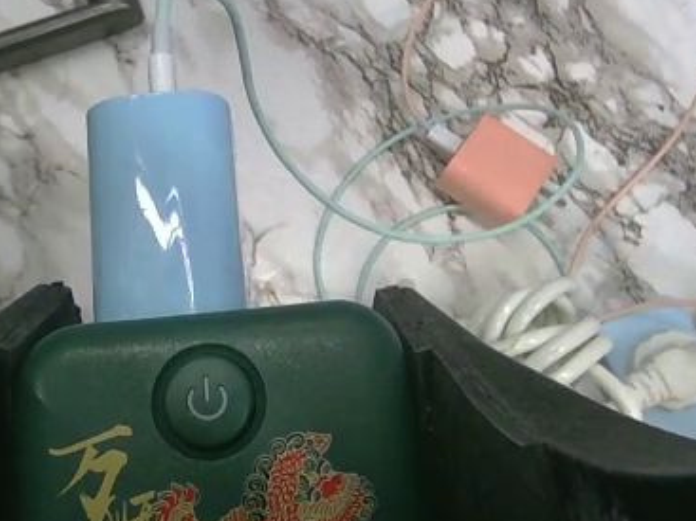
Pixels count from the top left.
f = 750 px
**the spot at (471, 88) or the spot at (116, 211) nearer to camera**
the spot at (116, 211)

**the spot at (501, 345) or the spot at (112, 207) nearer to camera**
the spot at (112, 207)

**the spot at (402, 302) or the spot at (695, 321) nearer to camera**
the spot at (402, 302)

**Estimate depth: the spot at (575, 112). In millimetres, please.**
403 mm

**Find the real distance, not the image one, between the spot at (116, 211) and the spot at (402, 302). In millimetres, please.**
52 mm

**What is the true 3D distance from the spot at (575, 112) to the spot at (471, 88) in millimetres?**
56 mm

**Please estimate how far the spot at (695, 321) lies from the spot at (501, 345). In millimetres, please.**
125 mm

